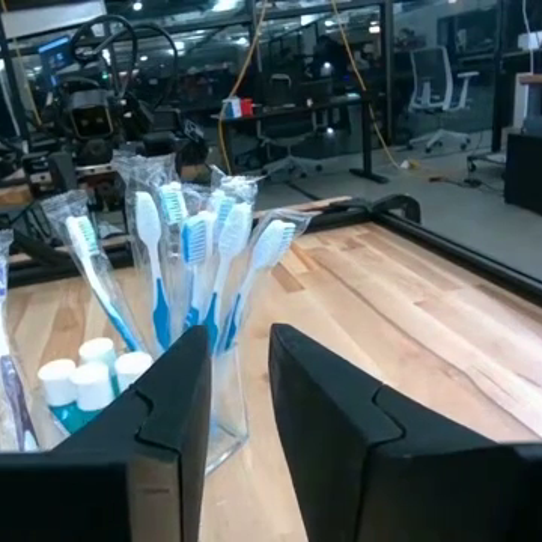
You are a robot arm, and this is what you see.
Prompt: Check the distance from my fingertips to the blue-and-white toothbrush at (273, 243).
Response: 0.167 m

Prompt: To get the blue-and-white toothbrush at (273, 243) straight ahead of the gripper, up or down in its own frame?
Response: down

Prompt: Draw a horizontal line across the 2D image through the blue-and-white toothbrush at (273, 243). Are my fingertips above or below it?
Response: below

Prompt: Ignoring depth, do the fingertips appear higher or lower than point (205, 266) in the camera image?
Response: lower

